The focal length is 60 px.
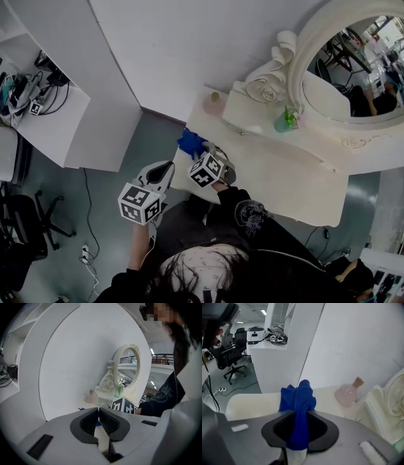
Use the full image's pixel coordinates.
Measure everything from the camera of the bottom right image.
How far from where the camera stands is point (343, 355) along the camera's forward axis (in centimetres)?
26.8

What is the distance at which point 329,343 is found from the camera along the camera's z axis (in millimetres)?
337

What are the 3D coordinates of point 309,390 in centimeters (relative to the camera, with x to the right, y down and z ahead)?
(1.4, 1.4, 12.6)

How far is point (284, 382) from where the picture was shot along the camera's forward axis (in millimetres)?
794

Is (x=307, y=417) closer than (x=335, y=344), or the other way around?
(x=307, y=417)

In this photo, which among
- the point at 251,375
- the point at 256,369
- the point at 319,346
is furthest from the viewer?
the point at 251,375

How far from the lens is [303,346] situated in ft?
1.710

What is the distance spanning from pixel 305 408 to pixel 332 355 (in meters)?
0.379

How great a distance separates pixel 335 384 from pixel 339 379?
39 millimetres

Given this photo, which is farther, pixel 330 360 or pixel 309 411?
pixel 330 360

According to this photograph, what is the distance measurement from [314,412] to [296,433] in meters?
0.057

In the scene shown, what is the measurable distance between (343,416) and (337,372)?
26.1cm

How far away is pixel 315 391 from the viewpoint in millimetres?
190

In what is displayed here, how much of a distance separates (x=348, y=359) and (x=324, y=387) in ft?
0.726

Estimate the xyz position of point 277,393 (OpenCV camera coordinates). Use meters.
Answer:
(-0.068, 0.026, 0.145)

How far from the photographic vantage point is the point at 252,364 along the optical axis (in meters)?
1.272

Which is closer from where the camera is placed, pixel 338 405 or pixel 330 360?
pixel 338 405

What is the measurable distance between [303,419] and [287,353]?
590 millimetres

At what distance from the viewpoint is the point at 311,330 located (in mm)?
416

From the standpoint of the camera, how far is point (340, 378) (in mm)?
300

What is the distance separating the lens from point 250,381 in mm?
909

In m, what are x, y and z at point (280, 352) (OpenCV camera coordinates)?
(-0.224, -0.313, 0.485)

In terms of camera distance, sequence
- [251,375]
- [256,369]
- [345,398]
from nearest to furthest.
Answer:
1. [345,398]
2. [256,369]
3. [251,375]
